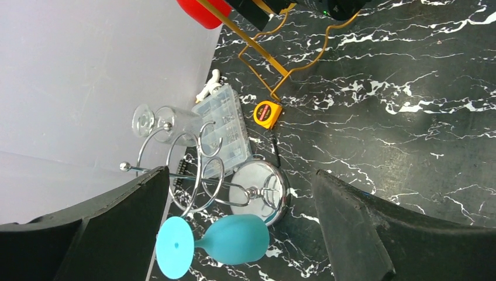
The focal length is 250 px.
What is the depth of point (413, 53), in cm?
42.1
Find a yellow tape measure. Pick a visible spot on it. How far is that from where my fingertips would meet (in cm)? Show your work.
Where the fingertips would meet: pixel (239, 173), depth: about 14.9 cm
Yellow tape measure: pixel (267, 109), depth: about 56.0 cm
Ahead = object depth - fingertip depth = 56.0 - 14.9 = 41.1 cm
Right of the fingertips: about 5.6 cm
Down from the fingertips: about -9.1 cm
Distance = sqrt(ahead^2 + right^2 + down^2) = sqrt(41.1^2 + 5.6^2 + (-9.1)^2) = 42.5 cm
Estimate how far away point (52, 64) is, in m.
0.48
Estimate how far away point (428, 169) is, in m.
0.38
